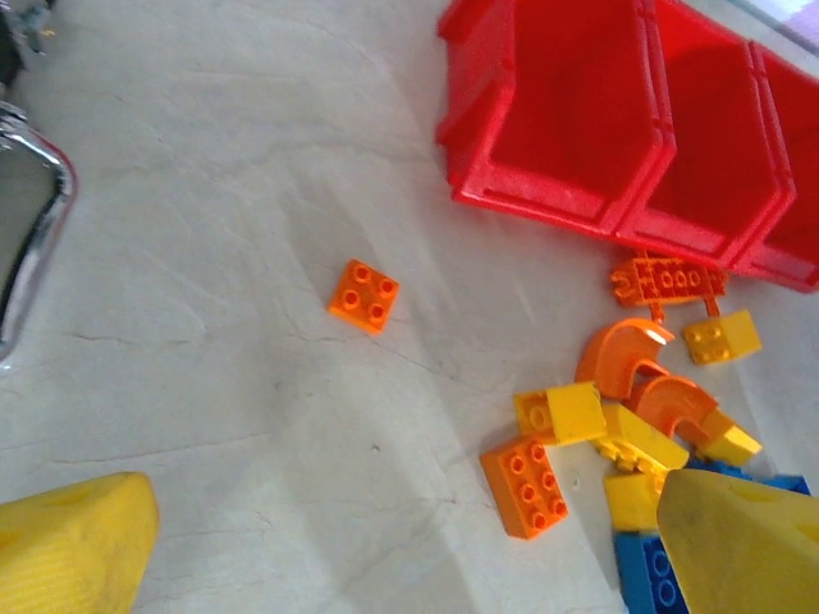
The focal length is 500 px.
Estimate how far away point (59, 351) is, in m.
0.215
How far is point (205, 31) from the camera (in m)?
0.283
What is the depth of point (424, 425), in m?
0.279
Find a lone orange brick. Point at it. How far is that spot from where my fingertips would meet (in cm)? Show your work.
Where the fingertips would meet: at (406, 498), depth ≈ 9.3 cm
Lone orange brick: at (364, 296), depth ≈ 27.2 cm
Ahead = object depth - fingertip depth = 27.2 - 9.3 = 17.9 cm
Right of the fingertips ≈ -2.1 cm
Down from the fingertips ≈ -4.2 cm
Distance = √(ahead² + right² + down²) = √(17.9² + (-2.1)² + (-4.2)²) = 18.5 cm
